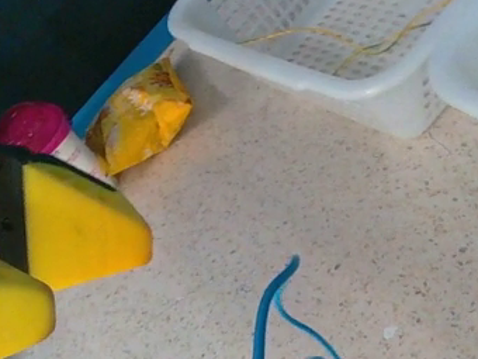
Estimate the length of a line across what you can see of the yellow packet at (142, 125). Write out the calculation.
Real span ≈ 7.8 cm
Opposite edges: (120, 89), (158, 151)
Span in the image = √((158 − 120)² + (151 − 89)²) = 73 px
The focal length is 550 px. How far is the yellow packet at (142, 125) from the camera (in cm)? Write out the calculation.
Distance = focal length × real span ÷ span in the image = 550 × 7.8 ÷ 73 = 58.8 cm
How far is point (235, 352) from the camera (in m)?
0.401
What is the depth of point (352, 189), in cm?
41.9
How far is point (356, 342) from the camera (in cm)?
35.6
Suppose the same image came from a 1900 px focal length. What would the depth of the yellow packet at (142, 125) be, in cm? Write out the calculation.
Distance = focal length × real span ÷ span in the image = 1900 × 7.8 ÷ 73 = 203.0 cm
